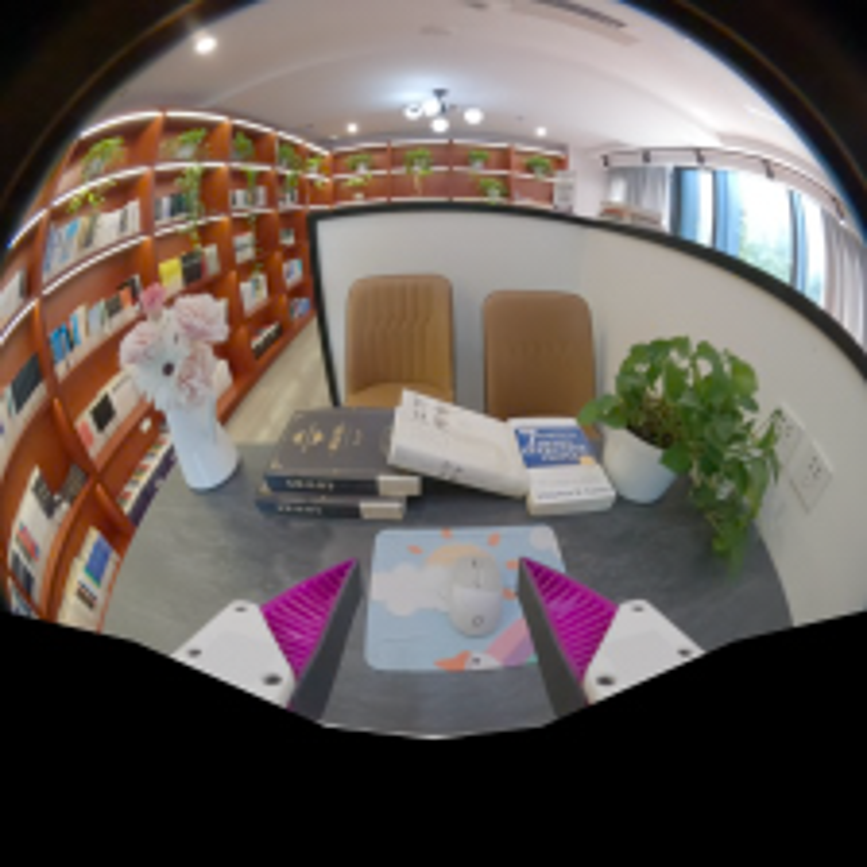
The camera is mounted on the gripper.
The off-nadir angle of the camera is 52 degrees.
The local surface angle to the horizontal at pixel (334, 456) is 2 degrees.
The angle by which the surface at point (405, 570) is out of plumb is 89 degrees.
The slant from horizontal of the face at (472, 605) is 26 degrees.
